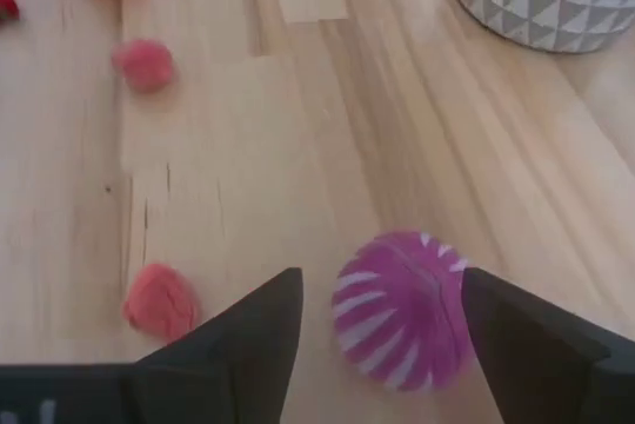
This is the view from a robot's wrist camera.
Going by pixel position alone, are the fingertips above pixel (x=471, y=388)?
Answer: yes
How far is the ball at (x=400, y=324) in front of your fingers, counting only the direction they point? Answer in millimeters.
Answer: 8 millimeters
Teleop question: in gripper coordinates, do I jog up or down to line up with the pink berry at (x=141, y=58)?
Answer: up
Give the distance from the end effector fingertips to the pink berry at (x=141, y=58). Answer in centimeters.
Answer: 17.4 centimeters
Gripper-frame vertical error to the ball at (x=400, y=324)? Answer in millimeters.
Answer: down 22 millimeters
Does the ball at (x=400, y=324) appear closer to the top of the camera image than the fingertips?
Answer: no
